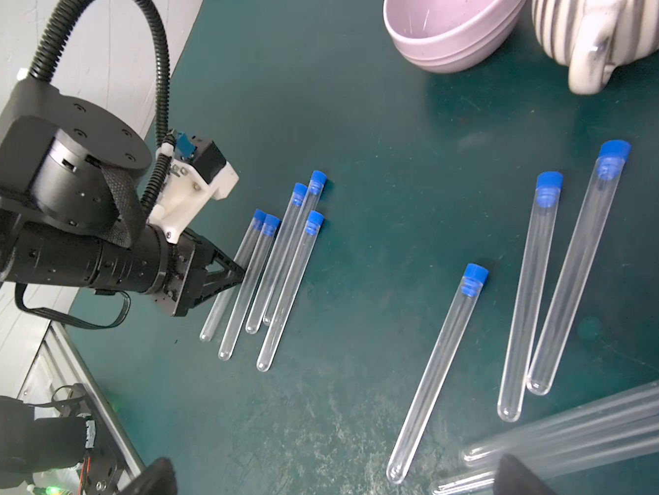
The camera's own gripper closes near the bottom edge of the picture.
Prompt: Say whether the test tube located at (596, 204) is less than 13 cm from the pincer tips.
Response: Nope.

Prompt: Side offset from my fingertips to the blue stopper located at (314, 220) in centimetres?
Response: 1.9 to the left

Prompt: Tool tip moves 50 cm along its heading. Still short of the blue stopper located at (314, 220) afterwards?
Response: Nope.

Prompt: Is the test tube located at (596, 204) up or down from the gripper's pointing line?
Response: up

